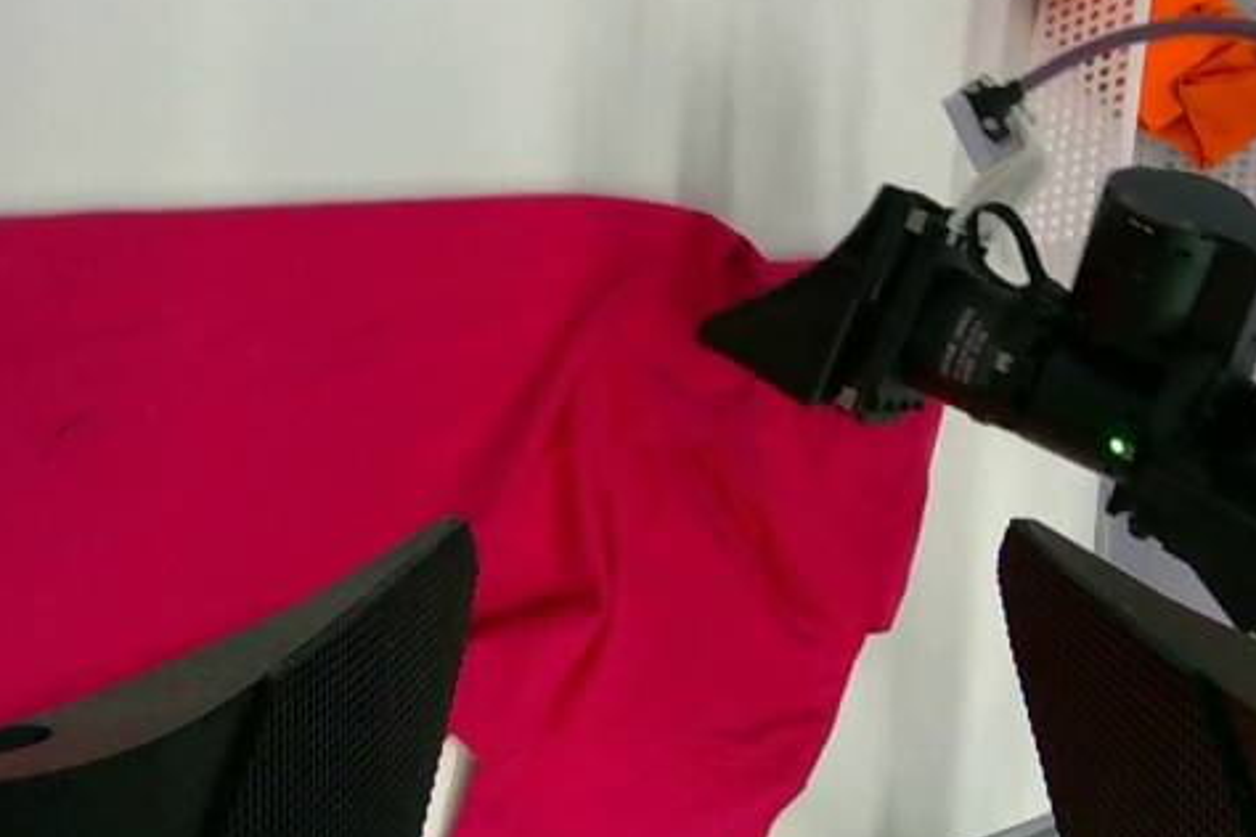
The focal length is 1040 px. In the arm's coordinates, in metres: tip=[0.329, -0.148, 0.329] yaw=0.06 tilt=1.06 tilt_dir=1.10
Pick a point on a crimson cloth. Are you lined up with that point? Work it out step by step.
Crimson cloth: pixel (181, 417)
Going straight down, the gripper lands at: (173, 442)
Gap right in the picture ≈ 0.003 m
Gap up in the picture ≈ 0.009 m
Picture right, in the arm's axes = (cos(yaw), sin(yaw)) = (cos(0.06), sin(0.06)) = (0.998, 0.060)
Picture up, in the arm's axes = (-sin(yaw), cos(yaw)) = (-0.060, 0.998)
Move = gap right × picture right + gap up × picture up = 0.003 × (0.998, 0.060) + 0.009 × (-0.060, 0.998) = (0.002, 0.009) m
Target = tip + move = (0.329, -0.148) + (0.002, 0.009) = (0.331, -0.139) m
Distance to move = √(0.002² + 0.009²) = 0.009 m
Lined up (within 0.02 m)? 0.009 < 0.02, so yes
